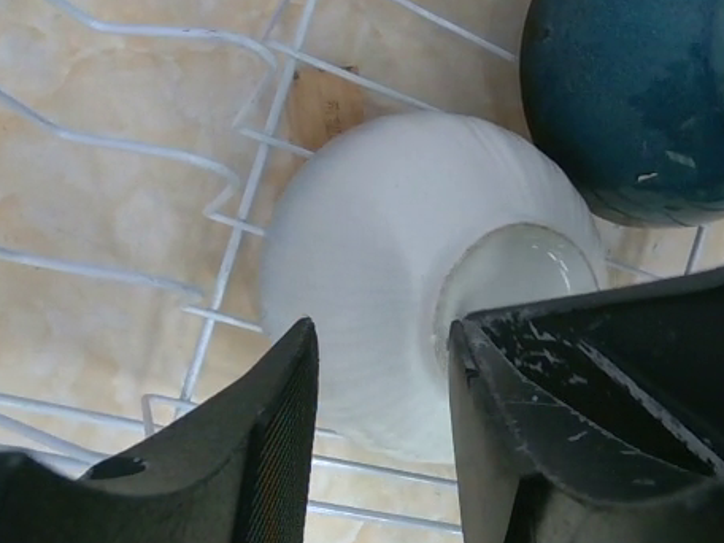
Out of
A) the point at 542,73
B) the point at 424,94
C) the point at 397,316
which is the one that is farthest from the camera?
the point at 424,94

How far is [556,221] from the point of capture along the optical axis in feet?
0.64

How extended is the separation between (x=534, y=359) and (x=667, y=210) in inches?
4.28

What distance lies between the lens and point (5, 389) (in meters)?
0.23

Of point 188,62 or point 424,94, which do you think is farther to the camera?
point 424,94

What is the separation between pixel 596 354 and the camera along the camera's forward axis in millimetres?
153

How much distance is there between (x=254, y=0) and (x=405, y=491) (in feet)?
0.66

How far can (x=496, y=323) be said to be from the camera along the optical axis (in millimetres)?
168

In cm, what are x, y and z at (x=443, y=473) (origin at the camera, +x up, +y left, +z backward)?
(-8.6, -3.5, -29.3)

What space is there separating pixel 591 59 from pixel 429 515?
0.19 m

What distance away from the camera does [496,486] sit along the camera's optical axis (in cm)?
8.4

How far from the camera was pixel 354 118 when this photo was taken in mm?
245

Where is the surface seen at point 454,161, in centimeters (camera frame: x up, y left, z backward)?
(3.2, -2.7, -19.7)

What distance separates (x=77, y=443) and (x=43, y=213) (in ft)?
0.27

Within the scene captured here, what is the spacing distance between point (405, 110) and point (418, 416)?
0.13 metres

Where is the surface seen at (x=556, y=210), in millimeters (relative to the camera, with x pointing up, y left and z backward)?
(18, -57, -198)

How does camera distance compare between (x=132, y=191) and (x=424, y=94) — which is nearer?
(x=132, y=191)

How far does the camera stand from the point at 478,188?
19.2 centimetres

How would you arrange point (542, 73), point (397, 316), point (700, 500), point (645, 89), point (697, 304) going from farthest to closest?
point (542, 73)
point (645, 89)
point (397, 316)
point (697, 304)
point (700, 500)

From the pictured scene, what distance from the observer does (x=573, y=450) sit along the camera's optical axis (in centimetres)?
8.0

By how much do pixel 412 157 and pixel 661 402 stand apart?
9.5 cm

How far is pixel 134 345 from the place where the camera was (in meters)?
0.24

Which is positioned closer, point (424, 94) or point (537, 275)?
point (537, 275)
